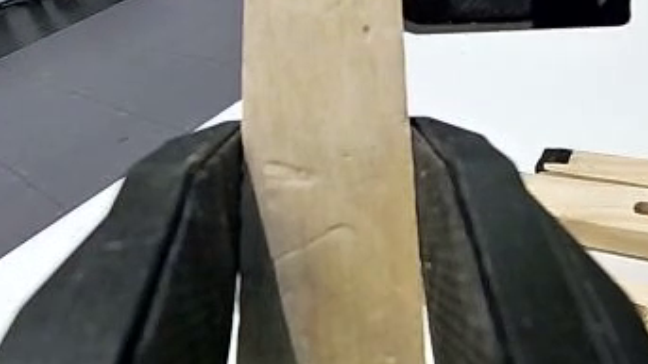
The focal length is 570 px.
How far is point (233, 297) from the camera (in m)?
0.082
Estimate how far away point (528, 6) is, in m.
0.134
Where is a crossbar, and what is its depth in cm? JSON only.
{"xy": [312, 6], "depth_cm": 9.9}
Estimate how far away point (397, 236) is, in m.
0.088
